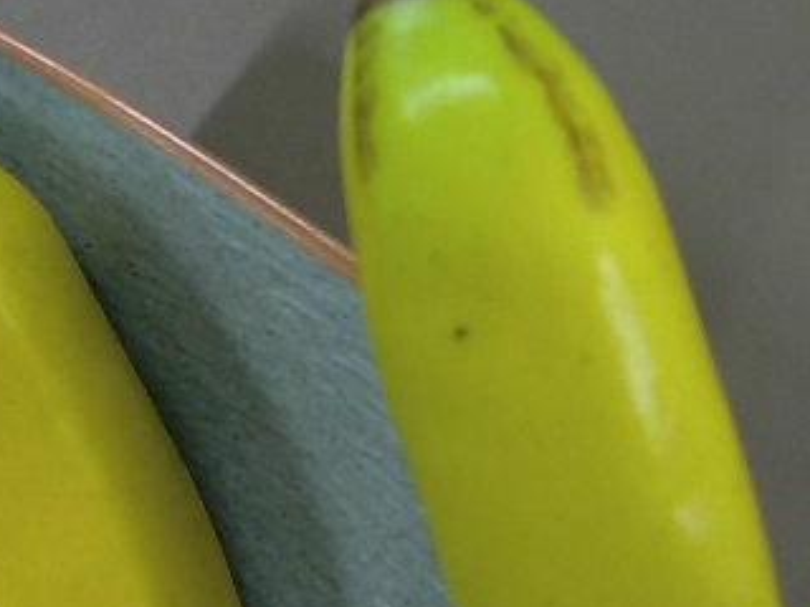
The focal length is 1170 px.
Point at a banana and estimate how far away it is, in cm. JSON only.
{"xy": [532, 319], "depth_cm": 13.2}
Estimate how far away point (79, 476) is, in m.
0.202
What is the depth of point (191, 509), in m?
0.214
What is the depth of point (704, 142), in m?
0.251
